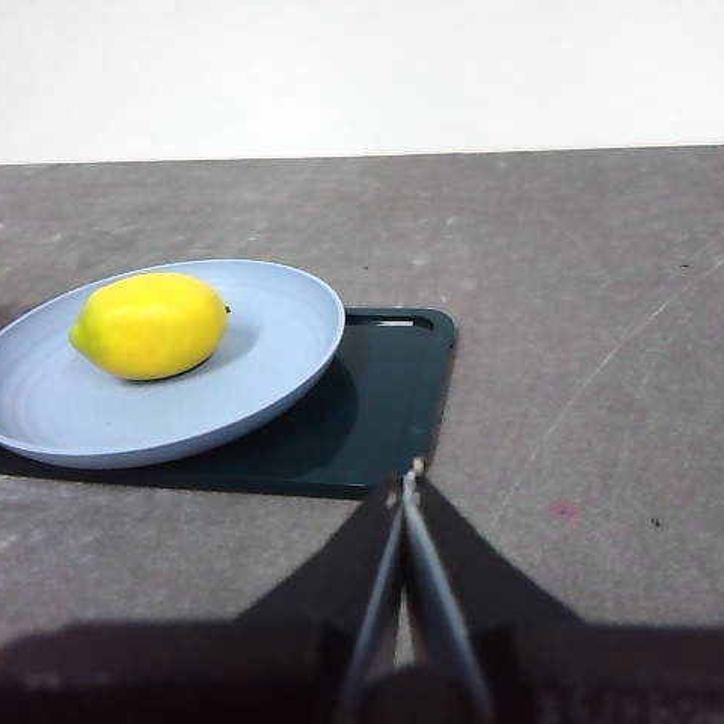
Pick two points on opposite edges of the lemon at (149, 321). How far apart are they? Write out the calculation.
Actual size ≈ 5.6 cm
Edge pixels: (149, 273), (149, 380)
Size in pixels = 380 - 273 = 107 px
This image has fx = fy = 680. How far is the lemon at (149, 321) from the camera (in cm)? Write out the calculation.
Depth = focal length × actual size / size in pixels = 680 × 5.6 / 107 = 35.6 cm
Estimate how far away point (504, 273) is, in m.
0.480
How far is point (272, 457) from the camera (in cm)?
32.1
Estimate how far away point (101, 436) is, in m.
0.334
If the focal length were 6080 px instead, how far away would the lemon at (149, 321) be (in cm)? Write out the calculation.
Depth = focal length × actual size / size in pixels = 6080 × 5.6 / 107 = 318.2 cm
